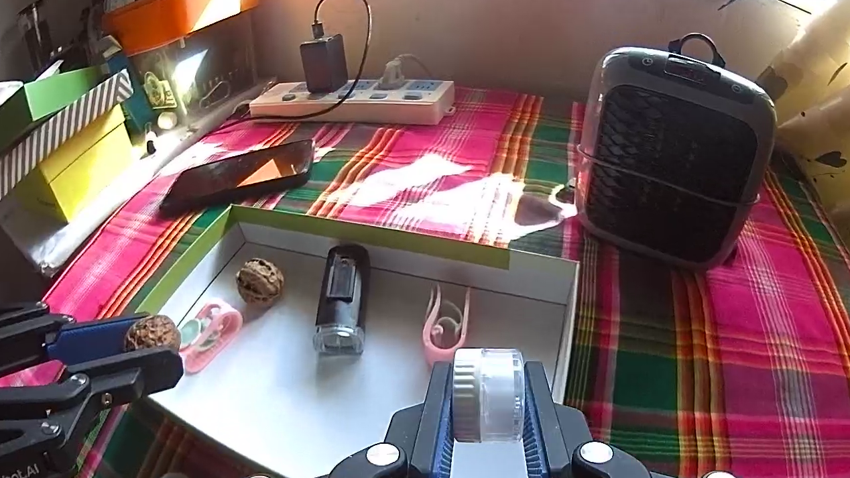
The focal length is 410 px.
### Which direction, left or right, in the image should the walnut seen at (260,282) be carried to place it onto the white cap seen at (487,376)?
[a] right
[b] left
a

### To bring the walnut horizontally closer to the white cap seen at (487,376), is moving it leftward in the image the wrong way?
[a] no
[b] yes
b

### Would the walnut need a longer hook than the white cap seen at (487,376) to pull it in to the camera?
[a] no
[b] yes
b

### Suppose a radar at the camera lens pinged once. Would the echo off the white cap seen at (487,376) arrive before the echo off the walnut?
[a] yes
[b] no
a

